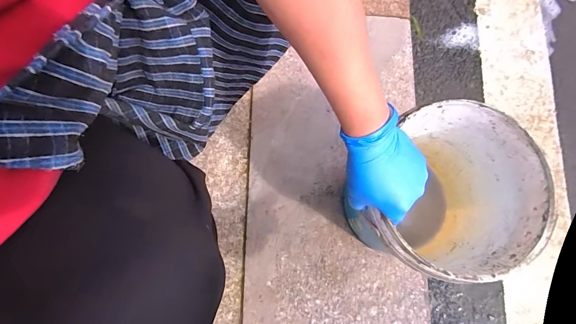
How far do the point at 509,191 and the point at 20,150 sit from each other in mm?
501

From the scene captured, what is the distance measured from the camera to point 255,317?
531 millimetres

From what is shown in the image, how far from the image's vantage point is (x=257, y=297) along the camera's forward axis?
53.8 cm

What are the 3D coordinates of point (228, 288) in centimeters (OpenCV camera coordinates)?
(-9.8, 20.8, 53.7)

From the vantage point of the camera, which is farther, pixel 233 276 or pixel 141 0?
pixel 233 276

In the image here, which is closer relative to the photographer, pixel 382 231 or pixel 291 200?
pixel 382 231

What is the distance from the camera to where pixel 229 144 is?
58.9 centimetres

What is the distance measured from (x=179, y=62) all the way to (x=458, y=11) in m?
0.706

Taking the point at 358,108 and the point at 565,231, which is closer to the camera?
the point at 358,108

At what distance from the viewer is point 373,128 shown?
30.7 centimetres

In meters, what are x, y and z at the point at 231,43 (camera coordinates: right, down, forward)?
(-0.067, -0.140, 0.385)

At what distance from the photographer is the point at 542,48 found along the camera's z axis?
730mm

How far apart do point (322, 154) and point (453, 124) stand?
22.5 centimetres

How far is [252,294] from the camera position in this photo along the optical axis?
53.8cm

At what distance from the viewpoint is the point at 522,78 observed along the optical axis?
71.4cm

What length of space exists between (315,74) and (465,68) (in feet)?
1.915

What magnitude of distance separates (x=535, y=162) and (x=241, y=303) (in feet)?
1.510

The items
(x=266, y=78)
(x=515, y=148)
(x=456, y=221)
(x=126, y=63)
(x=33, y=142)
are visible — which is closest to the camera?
(x=33, y=142)

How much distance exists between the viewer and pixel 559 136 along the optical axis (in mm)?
694

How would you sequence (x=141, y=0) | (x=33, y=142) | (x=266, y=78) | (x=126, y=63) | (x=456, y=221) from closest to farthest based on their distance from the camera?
(x=33, y=142), (x=141, y=0), (x=126, y=63), (x=456, y=221), (x=266, y=78)

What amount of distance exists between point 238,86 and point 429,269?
355mm

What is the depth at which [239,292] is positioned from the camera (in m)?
0.538

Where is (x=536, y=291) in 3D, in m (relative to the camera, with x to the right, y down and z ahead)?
(0.475, 0.249, 0.625)
